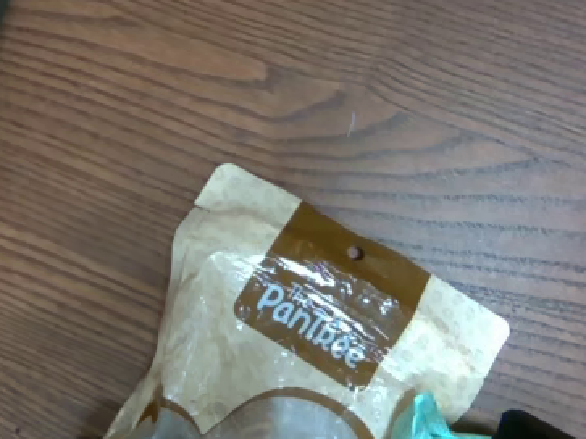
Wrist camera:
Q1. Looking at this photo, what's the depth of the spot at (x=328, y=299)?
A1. 23.4 cm

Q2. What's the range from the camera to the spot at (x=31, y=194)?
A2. 25.9 cm

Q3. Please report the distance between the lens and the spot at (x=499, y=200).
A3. 25.4 cm

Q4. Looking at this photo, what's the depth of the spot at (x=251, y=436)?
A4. 22.3 cm

